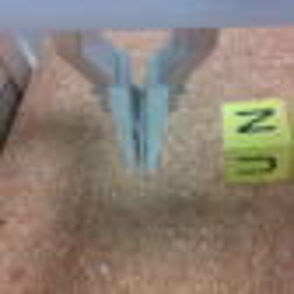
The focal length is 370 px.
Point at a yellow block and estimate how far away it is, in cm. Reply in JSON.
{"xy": [257, 134], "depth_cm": 19.9}
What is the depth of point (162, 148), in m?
0.251
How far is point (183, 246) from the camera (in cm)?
20.4
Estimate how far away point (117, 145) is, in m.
0.262
